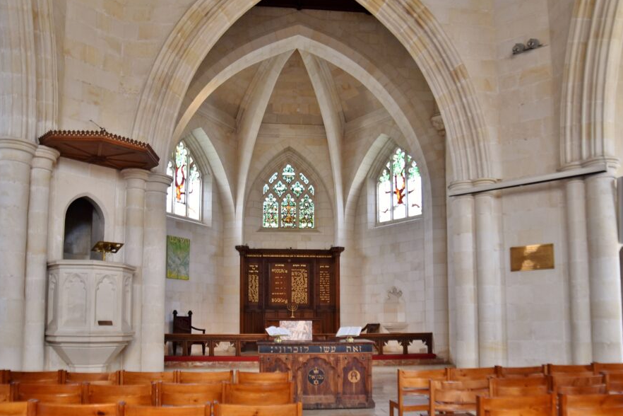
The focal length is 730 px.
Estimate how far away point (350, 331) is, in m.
10.359
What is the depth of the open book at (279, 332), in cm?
1025.8
